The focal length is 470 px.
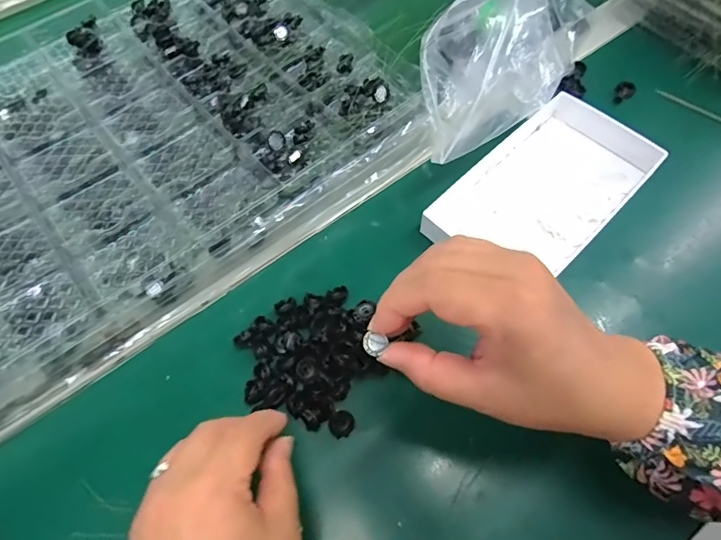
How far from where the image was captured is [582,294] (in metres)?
0.341

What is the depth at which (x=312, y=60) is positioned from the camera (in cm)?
39.2

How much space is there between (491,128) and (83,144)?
32.7 cm

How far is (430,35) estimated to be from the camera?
341 millimetres

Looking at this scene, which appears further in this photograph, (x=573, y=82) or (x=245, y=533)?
(x=573, y=82)

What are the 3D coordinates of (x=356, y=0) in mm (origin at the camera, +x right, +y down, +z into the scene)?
(-5, -325, 567)

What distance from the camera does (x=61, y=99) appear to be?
1.361 feet

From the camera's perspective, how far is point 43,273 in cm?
32.2

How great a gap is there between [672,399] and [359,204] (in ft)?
0.815

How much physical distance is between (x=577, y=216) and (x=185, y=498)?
0.326 m

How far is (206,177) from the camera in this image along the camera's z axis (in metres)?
0.358

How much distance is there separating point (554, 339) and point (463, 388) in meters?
0.046

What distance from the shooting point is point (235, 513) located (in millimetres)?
198

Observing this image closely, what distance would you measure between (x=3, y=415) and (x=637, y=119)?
544 mm

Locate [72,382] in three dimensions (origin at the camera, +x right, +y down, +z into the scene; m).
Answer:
(-0.196, 0.077, 0.319)

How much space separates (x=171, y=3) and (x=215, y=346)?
34.2 cm

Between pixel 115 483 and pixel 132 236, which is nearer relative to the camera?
pixel 115 483

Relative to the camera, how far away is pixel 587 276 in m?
0.343

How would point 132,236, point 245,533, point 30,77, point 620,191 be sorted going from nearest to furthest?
point 245,533 → point 132,236 → point 620,191 → point 30,77

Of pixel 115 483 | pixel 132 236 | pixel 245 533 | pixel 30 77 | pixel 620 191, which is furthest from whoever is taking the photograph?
pixel 30 77

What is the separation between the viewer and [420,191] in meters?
0.386

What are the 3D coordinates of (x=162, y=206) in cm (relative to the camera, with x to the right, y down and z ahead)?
(-14.5, -4.7, 34.4)

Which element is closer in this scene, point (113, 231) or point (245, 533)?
point (245, 533)
